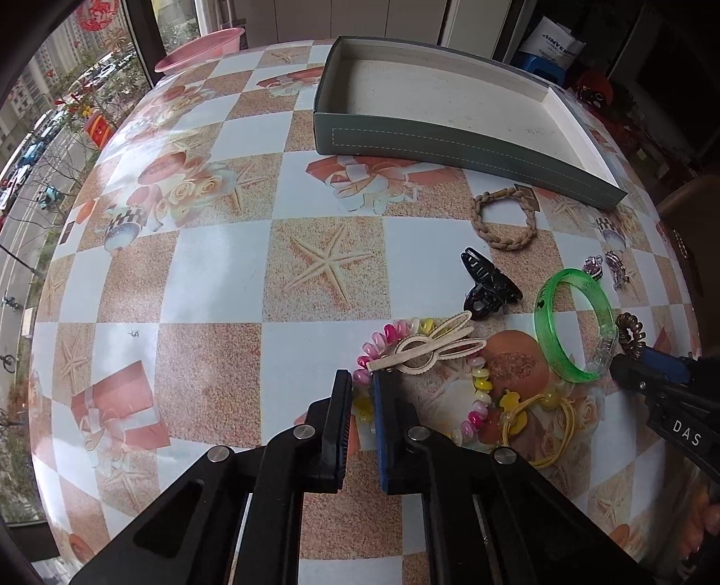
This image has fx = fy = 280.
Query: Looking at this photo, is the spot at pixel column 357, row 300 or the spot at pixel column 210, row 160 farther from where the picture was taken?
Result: the spot at pixel column 210, row 160
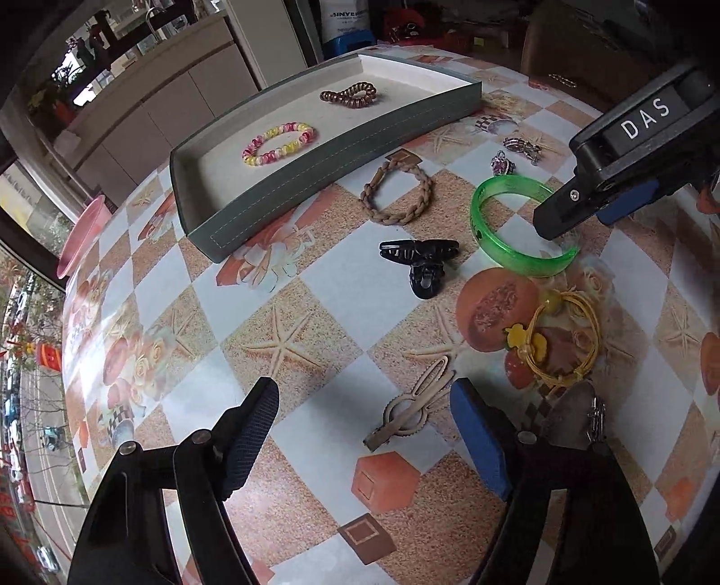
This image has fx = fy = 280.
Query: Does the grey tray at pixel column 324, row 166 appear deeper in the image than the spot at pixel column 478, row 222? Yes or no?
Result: yes
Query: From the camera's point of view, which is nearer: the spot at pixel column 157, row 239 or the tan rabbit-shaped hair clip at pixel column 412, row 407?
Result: the tan rabbit-shaped hair clip at pixel column 412, row 407
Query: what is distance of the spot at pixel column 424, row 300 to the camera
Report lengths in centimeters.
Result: about 14.3 centimetres
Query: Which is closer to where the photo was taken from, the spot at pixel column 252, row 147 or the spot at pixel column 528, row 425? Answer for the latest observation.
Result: the spot at pixel column 528, row 425
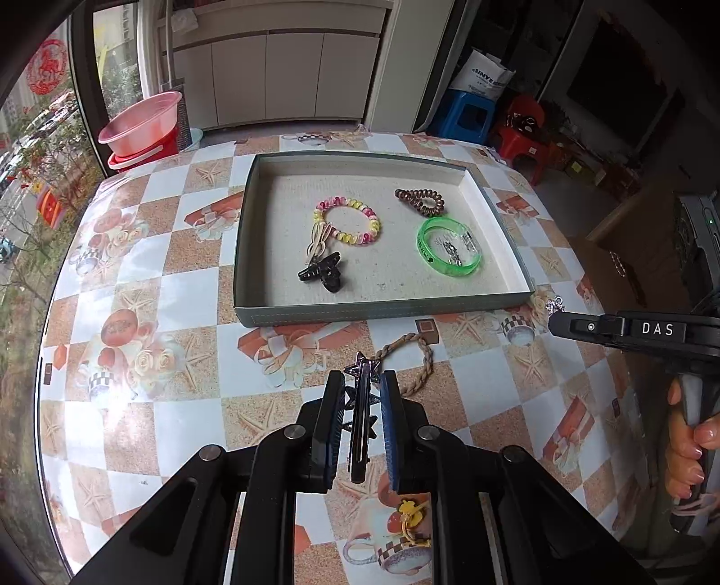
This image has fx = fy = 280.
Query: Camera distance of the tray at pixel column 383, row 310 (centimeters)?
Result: about 23.1 centimetres
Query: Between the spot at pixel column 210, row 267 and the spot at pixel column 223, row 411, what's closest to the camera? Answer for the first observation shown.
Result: the spot at pixel column 223, row 411
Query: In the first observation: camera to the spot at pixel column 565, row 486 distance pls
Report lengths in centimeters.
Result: about 11.1 centimetres
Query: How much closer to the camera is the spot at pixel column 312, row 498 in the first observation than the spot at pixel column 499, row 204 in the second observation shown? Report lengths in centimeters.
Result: 5.2 centimetres
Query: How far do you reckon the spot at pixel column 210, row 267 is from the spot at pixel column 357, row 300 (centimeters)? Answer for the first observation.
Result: about 8.8 centimetres
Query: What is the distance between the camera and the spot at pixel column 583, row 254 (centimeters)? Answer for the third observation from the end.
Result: about 16.7 centimetres
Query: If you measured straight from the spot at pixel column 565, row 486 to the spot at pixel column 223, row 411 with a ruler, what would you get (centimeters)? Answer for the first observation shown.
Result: about 20.5 centimetres
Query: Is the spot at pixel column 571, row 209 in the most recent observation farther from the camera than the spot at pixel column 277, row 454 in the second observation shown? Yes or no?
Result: yes
